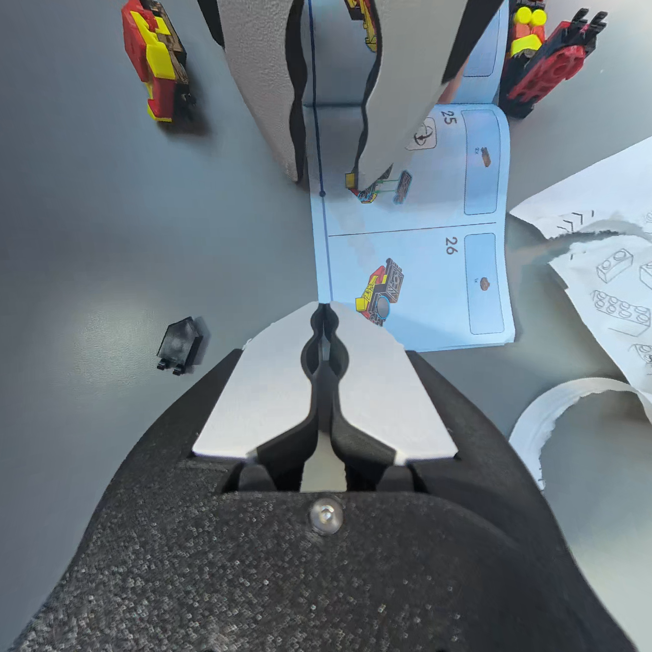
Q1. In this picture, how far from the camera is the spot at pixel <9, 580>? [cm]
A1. About 14 cm.

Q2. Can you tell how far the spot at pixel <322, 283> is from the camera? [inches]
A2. Estimated at 6 in.

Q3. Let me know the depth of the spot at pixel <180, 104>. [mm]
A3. It's 128 mm away.

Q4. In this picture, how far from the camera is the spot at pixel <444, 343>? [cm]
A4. 15 cm or so.

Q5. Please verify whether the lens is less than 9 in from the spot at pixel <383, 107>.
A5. Yes

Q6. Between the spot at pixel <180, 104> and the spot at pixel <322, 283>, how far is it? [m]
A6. They're about 0.11 m apart.

